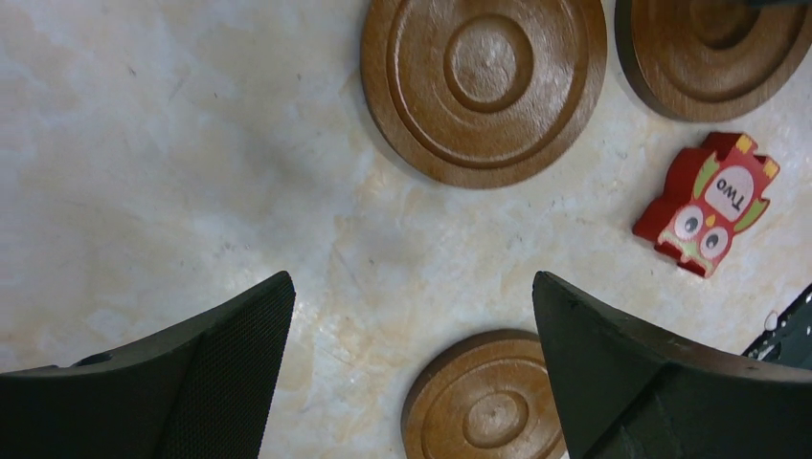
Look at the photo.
Give me the range from the camera to the wooden coaster at pixel 483,69. Use millimetres. Answer in JSON. -> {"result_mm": 183}
Which way to the wooden coaster at pixel 483,69 from the tool tip, left or right? Answer in JSON. -> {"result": "right"}
